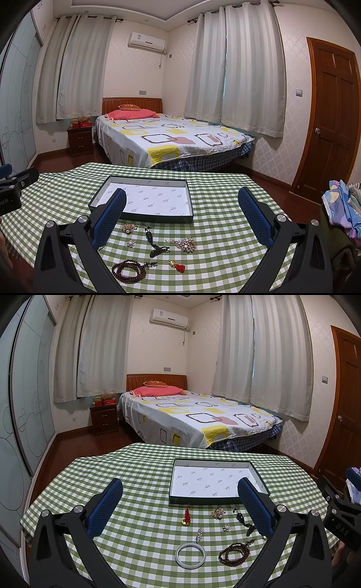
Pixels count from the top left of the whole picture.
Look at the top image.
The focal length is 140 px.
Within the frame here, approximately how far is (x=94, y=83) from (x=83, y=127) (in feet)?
2.64

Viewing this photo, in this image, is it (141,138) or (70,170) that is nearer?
(70,170)

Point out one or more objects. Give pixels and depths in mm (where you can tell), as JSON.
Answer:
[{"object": "small flower pin", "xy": [131, 243], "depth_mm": 274}, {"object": "dark bead bracelet", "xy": [129, 273]}, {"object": "large pearl brooch", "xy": [185, 243], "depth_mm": 291}, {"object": "black cord pendant", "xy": [156, 248]}, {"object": "gold brooch", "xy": [129, 228], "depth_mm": 317}, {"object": "wooden door", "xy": [332, 126]}]

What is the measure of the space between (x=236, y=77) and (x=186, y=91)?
1086 millimetres

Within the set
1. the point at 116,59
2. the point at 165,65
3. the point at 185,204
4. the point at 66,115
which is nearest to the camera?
the point at 185,204

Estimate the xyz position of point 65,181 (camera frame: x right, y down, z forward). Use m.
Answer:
(-0.536, 0.143, 0.456)

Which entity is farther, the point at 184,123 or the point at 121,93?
the point at 121,93

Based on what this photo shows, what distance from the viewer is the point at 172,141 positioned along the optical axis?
971 millimetres

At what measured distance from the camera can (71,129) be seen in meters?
1.67

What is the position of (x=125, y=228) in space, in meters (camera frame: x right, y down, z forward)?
(-0.157, 0.212, 0.312)

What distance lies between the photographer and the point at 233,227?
1.162ft

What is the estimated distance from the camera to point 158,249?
26.6 centimetres

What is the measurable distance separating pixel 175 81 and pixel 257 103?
1.79 metres

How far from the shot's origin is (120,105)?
228.0 centimetres

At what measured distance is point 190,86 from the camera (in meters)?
2.19

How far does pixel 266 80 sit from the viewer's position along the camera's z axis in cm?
130.6

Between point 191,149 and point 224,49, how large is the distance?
1.74 m

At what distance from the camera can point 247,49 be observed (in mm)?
1332
